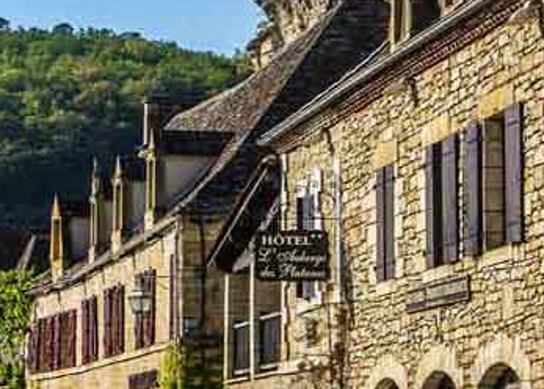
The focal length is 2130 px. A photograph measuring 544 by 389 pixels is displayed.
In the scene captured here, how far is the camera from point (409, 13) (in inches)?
1038

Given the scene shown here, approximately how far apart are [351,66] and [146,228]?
19.4ft

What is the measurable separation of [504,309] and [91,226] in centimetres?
2850

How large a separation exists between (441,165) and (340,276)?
4.98 meters

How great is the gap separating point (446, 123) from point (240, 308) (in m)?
13.6

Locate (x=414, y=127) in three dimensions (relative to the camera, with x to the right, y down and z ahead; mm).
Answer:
(1749, -817, 26144)

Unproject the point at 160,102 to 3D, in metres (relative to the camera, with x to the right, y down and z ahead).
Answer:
(-2.32, -1.91, 44.57)

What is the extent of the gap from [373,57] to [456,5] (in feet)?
15.6

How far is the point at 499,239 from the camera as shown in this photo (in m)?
23.4

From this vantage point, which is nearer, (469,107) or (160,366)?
(469,107)

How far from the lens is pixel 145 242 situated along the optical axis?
4252 cm

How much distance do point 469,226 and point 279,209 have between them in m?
9.67

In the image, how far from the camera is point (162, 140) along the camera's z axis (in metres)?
42.5

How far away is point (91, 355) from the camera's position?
161 feet

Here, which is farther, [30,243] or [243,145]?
[30,243]

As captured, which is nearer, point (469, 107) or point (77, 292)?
point (469, 107)

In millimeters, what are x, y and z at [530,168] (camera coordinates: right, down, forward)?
(2703, -271, 22253)

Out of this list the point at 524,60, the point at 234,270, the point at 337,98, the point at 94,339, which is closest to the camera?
the point at 524,60

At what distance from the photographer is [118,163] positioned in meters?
46.4

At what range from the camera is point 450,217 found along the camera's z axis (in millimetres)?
24742

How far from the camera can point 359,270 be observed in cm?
2889

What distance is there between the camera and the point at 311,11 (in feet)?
202

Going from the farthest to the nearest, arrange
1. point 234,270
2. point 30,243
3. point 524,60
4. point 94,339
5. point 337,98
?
point 30,243 > point 94,339 > point 234,270 > point 337,98 > point 524,60
